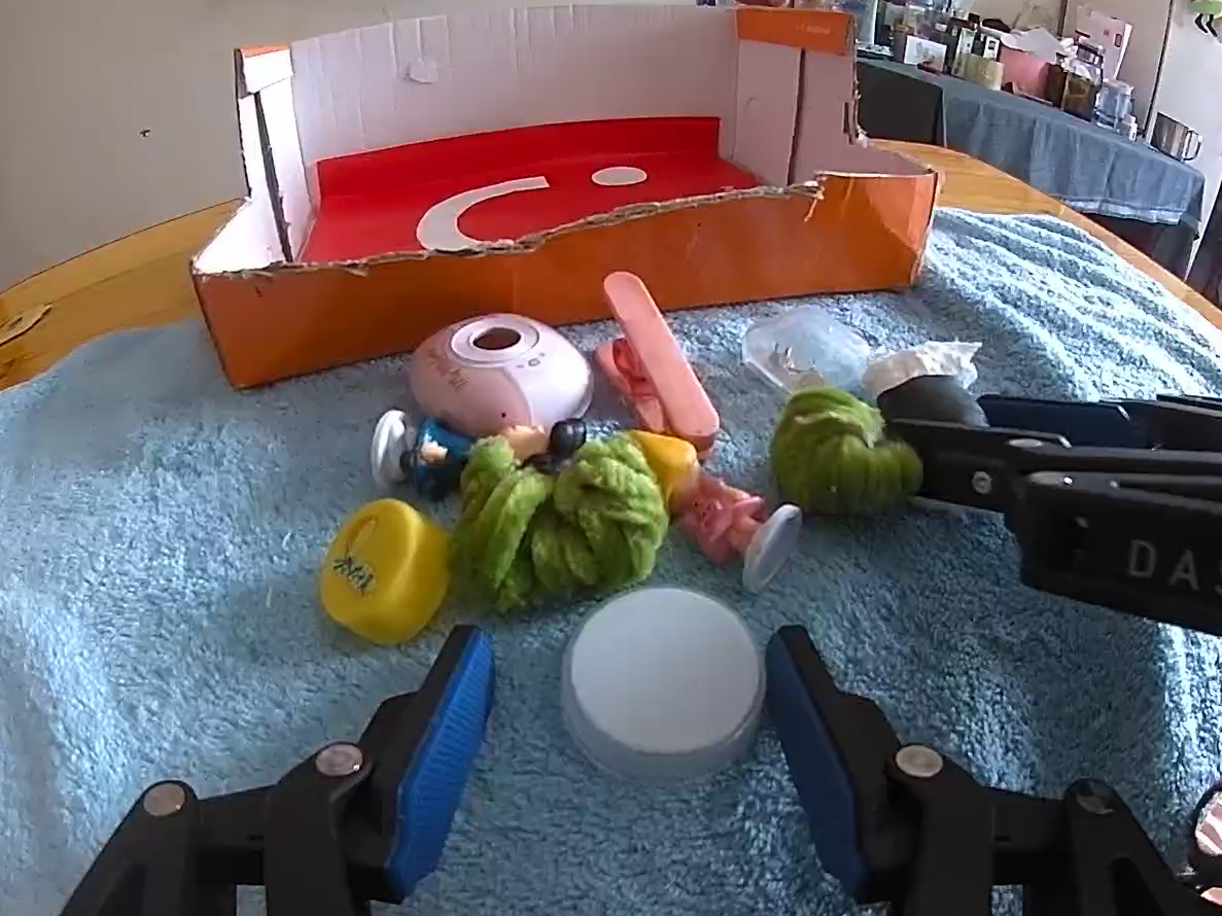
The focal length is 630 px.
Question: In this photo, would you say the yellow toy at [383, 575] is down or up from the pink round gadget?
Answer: down

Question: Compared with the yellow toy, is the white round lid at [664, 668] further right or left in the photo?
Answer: right

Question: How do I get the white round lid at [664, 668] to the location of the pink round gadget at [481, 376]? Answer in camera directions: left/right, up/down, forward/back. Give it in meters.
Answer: left by 0.043m, up by 0.060m, forward by 0.046m

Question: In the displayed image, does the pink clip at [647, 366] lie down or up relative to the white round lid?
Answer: up

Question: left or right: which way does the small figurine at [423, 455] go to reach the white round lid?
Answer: right

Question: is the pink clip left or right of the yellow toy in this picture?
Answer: right

